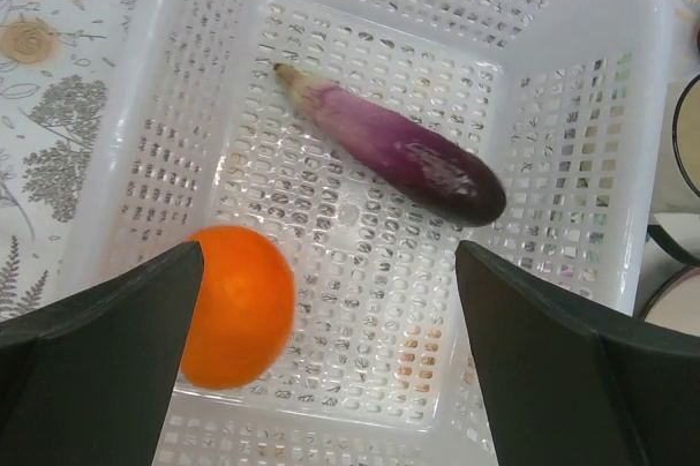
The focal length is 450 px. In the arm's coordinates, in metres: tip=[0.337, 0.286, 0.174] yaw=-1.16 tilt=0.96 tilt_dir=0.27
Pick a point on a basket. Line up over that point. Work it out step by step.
Basket: at (641, 51)
Going straight down, the gripper lands at: (286, 240)
Error right in the image ≈ 0.186 m
Error up in the image ≈ 0.103 m
Image right, in the arm's axes = (cos(yaw), sin(yaw)) = (cos(-1.16), sin(-1.16)) = (0.399, -0.917)
Image up, in the arm's axes = (-sin(yaw), cos(yaw)) = (0.917, 0.399)
Move = error right × image right + error up × image up = 0.186 × (0.399, -0.917) + 0.103 × (0.917, 0.399) = (0.169, -0.129) m
Goal = tip + move = (0.337, 0.286) + (0.169, -0.129) = (0.506, 0.157) m
Length of the move = √(0.169² + (-0.129)²) = 0.213 m
Lined up already (within 0.02 m)? 0.213 ≥ 0.02, so no
